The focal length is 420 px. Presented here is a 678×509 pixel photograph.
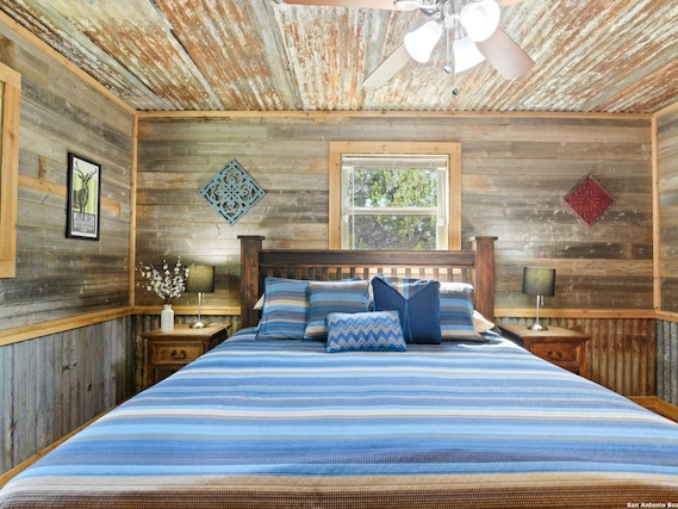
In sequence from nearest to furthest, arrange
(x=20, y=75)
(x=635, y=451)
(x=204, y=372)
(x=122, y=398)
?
(x=635, y=451) → (x=204, y=372) → (x=20, y=75) → (x=122, y=398)

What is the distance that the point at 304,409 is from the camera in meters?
1.41

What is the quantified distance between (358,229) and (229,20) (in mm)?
1874

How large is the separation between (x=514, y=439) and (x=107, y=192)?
3238 mm

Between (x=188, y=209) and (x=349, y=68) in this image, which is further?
(x=188, y=209)

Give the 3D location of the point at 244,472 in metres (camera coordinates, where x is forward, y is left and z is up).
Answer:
(1.04, 0.23, -0.54)

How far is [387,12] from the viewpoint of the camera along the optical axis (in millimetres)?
2134

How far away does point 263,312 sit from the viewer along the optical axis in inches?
110

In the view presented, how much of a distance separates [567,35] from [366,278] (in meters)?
2.07

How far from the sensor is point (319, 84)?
305 cm

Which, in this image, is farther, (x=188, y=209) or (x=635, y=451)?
(x=188, y=209)

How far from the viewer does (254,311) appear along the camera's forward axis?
3.31m

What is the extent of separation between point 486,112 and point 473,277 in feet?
4.60

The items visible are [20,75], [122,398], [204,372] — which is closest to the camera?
[204,372]

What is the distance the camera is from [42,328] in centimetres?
251

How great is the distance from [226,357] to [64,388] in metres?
1.36

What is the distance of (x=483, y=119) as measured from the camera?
3.54m

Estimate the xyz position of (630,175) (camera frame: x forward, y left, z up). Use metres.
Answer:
(3.51, -2.48, 0.67)

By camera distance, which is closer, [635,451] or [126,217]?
[635,451]

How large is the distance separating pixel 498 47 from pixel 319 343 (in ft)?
5.92

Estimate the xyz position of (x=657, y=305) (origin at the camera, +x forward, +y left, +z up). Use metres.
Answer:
(3.48, -2.68, -0.43)

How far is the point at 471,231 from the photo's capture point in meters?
3.52

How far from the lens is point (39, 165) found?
2.53 metres
